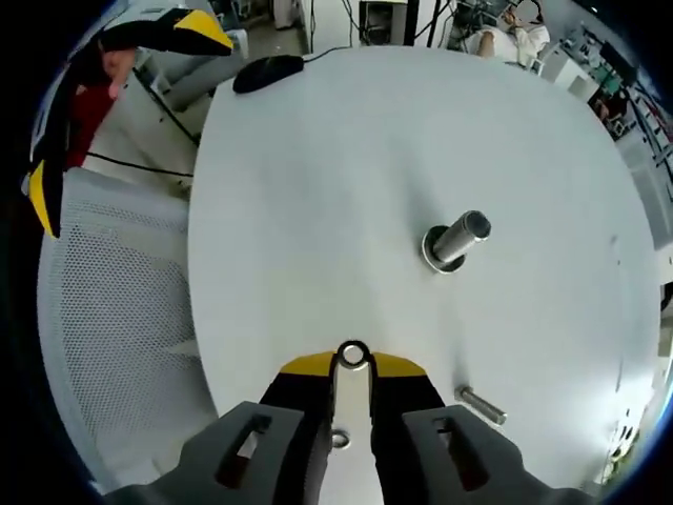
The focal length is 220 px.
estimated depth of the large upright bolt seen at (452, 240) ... 121 mm.
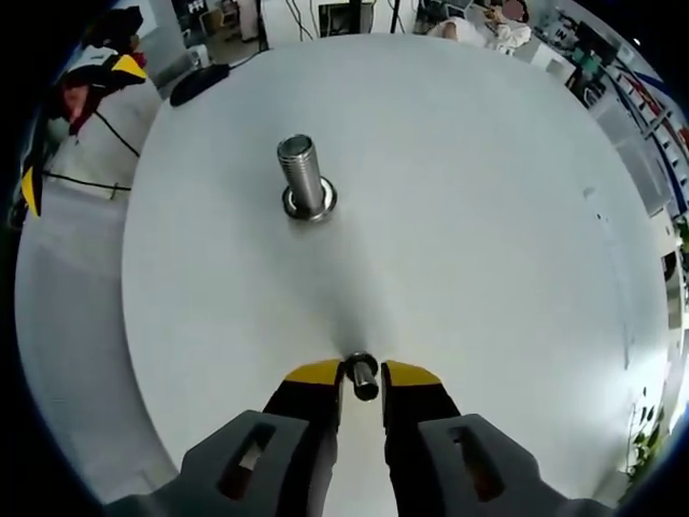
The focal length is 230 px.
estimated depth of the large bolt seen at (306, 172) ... 108 mm.
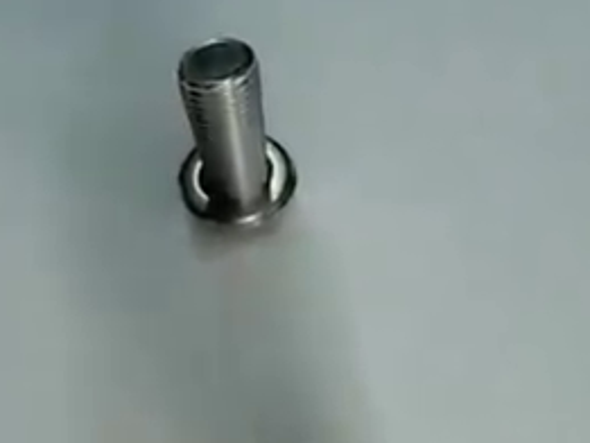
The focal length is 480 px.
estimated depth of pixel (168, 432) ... 129 mm.
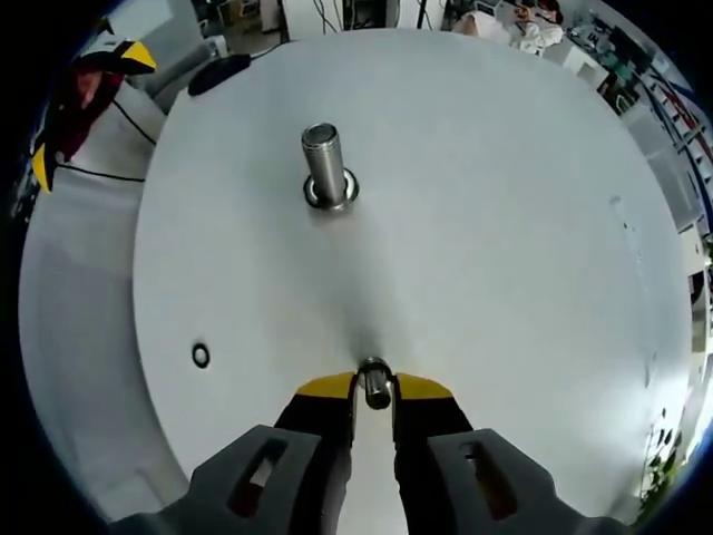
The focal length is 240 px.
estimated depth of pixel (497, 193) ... 167 mm.
